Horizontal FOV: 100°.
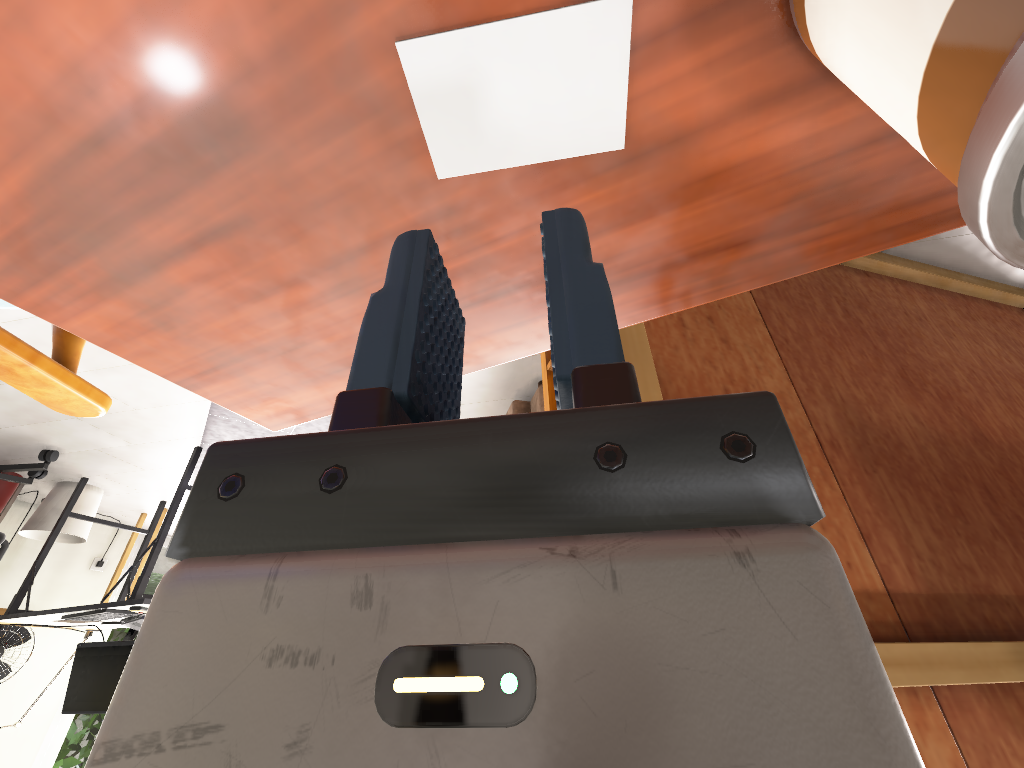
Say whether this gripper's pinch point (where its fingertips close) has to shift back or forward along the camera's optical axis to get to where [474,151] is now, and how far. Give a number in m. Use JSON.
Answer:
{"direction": "forward", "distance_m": 0.066}

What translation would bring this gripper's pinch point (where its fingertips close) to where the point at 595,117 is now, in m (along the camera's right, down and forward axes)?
(0.039, -0.080, 0.055)

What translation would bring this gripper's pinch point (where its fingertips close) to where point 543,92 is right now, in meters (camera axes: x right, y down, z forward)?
(0.017, -0.085, 0.047)

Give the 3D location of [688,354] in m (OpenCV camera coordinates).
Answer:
(0.357, -0.060, 0.877)

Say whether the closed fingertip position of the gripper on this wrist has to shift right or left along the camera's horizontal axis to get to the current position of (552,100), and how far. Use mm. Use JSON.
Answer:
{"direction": "right", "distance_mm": 21}

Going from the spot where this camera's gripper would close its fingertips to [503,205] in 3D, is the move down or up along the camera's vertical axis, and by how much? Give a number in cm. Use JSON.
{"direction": "up", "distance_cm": 5.7}

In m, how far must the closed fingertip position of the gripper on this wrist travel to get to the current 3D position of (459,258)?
0.125

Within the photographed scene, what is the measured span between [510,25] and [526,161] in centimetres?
5.0

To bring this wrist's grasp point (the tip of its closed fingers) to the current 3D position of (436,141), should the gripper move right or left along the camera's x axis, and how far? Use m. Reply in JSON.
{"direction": "left", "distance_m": 0.029}

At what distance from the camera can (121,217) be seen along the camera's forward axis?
21.8cm

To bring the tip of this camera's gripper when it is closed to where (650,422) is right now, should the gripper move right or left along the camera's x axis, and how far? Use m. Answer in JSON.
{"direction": "right", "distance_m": 0.025}

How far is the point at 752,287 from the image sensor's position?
26.7 centimetres

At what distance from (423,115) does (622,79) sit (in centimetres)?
8.1

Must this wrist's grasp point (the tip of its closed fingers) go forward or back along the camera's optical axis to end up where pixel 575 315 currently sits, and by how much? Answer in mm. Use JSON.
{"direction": "back", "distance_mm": 40}

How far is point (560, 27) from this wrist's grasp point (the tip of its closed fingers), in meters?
0.103

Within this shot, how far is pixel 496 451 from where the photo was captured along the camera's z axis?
67mm

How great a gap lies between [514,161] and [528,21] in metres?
0.051

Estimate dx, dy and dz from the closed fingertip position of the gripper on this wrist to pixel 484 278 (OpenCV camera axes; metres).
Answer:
(-0.012, -0.030, 0.129)

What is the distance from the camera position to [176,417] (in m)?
2.021

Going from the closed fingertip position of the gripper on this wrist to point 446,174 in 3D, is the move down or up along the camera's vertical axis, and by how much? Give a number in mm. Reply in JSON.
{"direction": "up", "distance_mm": 65}
